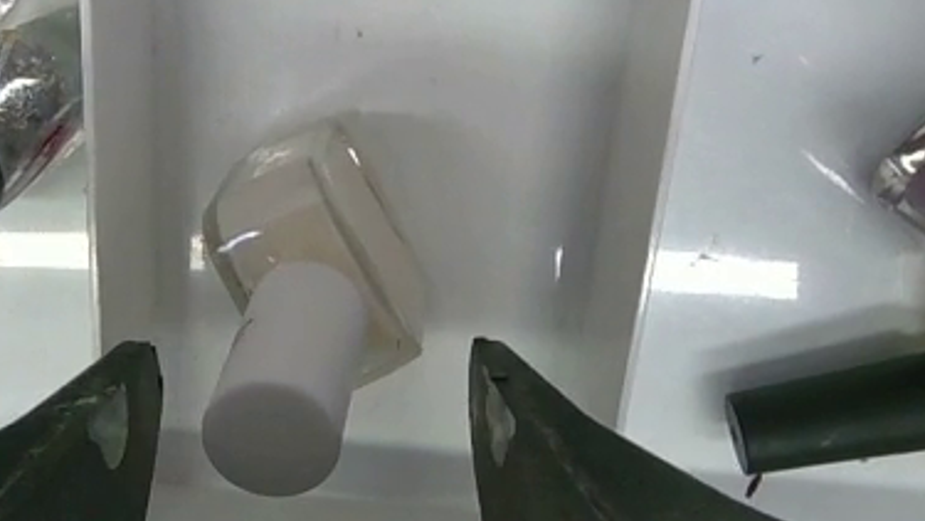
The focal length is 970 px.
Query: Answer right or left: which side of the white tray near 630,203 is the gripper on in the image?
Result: left
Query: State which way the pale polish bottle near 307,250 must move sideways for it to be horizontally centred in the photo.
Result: right
